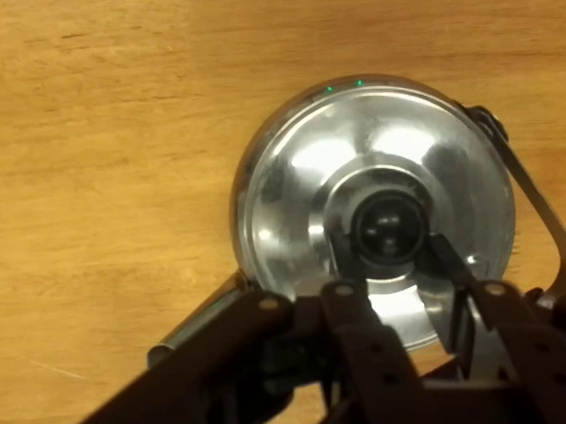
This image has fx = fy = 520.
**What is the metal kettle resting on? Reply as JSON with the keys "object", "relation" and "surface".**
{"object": "metal kettle", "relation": "on", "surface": "wooden surface"}

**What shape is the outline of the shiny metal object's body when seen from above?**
Round, like a circle

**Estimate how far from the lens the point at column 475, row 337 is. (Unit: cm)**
10.9

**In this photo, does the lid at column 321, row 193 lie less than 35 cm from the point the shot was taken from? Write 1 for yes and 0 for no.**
1

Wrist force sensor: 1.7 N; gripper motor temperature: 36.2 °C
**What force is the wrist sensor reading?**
The wrist force sensor reads 1.7 N.

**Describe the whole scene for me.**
A shiny silver kettle with a black knob on top sits on a light brown wooden surface, seen from above. Its spout points toward the lower left and its handle is on the right. Dark gripper fingers reach in from the bottom of the view, close to the knob.

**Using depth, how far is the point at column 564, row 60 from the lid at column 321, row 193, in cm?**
16.1

